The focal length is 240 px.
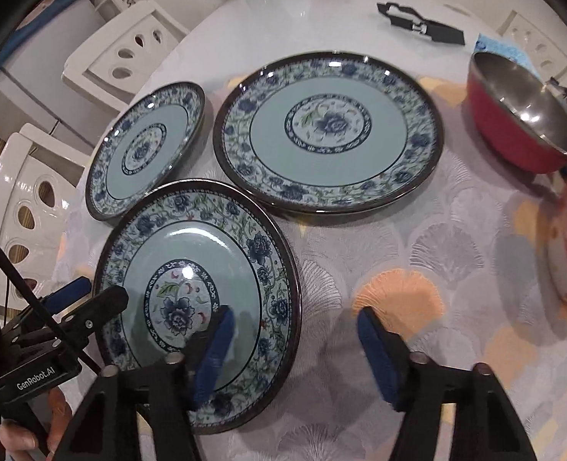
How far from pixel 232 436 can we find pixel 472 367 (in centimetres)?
16.3

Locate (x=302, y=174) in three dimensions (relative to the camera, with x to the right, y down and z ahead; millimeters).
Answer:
(12, -38, 157)

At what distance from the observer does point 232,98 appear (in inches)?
7.16

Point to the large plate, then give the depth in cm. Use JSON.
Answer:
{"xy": [328, 131], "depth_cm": 16.5}

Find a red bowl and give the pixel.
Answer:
(519,108)

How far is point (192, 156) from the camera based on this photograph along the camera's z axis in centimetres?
18.8

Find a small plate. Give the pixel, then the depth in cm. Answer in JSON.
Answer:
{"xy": [146, 147], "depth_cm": 21.1}

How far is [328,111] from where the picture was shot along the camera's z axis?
0.171 meters

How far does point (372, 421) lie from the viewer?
0.316 feet

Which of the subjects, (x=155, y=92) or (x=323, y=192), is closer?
(x=323, y=192)

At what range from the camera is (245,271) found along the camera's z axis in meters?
0.143

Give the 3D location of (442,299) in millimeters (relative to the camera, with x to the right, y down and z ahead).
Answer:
(94, 39, 112)

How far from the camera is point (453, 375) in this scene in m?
0.055

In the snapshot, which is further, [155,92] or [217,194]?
[155,92]

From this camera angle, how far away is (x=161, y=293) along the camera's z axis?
0.495ft

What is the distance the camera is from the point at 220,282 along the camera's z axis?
0.145 meters

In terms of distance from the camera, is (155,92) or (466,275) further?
(155,92)

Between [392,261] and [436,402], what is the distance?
0.090m

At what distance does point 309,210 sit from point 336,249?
28 millimetres

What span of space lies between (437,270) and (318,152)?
0.112m

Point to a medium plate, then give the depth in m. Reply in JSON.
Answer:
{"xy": [198, 269], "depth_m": 0.151}
